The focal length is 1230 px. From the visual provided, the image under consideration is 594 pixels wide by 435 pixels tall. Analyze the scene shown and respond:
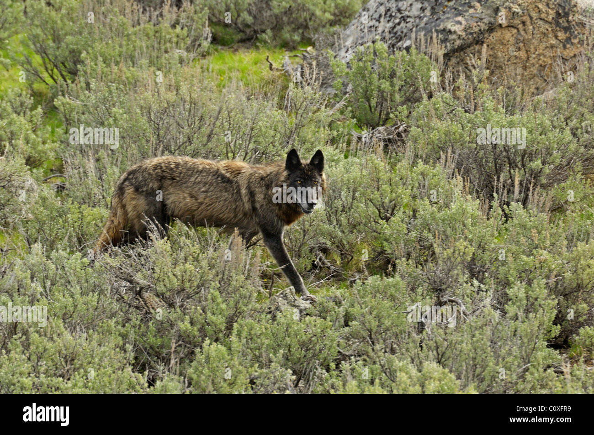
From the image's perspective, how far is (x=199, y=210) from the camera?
1330 cm

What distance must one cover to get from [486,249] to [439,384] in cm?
389

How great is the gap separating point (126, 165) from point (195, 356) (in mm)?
6325

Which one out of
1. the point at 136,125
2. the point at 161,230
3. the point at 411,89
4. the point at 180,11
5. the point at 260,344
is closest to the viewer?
the point at 260,344

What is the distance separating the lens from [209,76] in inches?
811

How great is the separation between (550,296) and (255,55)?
15.0 m

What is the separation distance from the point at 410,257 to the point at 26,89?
1104 cm

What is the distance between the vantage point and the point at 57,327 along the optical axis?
32.6 feet

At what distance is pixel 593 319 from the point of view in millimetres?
11070

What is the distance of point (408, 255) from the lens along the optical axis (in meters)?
13.1

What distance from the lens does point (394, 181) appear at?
14055mm

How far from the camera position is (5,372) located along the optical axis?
8.78 meters

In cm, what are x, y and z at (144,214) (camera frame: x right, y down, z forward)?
(-157, -3, 1264)

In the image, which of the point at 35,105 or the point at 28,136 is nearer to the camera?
the point at 28,136

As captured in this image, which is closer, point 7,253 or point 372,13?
point 7,253

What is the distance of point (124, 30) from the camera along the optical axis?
22.0 meters

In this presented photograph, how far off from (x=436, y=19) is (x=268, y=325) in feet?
35.4

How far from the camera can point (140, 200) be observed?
1273 cm

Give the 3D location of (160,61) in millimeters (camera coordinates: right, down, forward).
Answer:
(-2354, -2688, 21187)

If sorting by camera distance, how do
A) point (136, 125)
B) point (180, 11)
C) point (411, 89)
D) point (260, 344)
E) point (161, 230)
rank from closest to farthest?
1. point (260, 344)
2. point (161, 230)
3. point (136, 125)
4. point (411, 89)
5. point (180, 11)

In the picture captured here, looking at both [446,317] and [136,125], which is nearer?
[446,317]

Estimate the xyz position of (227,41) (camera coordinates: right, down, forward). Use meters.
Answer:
(-1.50, -3.82, 26.69)

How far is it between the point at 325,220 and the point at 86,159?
334 centimetres
